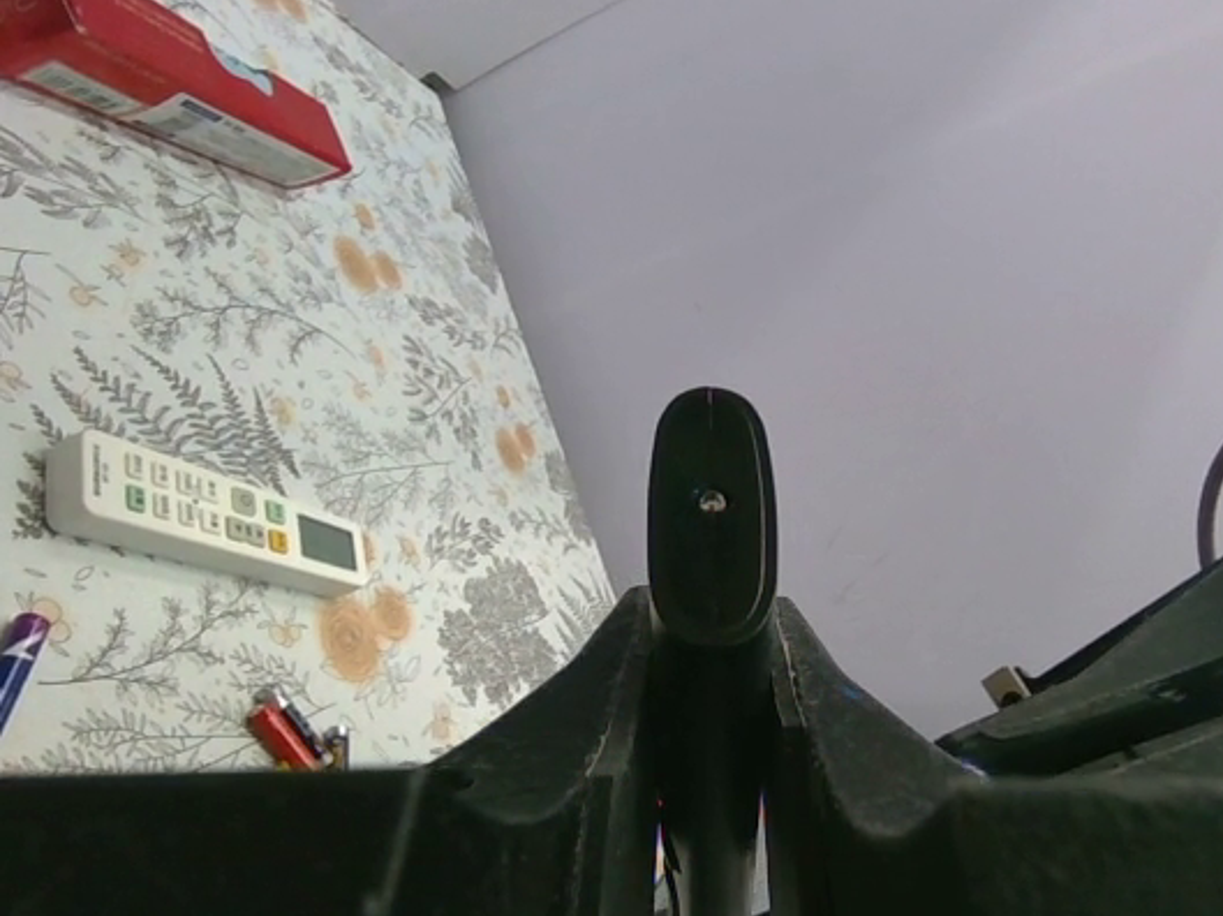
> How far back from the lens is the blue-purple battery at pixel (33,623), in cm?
28.7
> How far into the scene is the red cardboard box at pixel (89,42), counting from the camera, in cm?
35.8
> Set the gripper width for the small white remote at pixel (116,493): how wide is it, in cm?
3.6
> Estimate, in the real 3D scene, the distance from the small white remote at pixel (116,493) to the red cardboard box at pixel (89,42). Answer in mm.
188
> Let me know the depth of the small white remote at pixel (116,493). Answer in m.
0.323
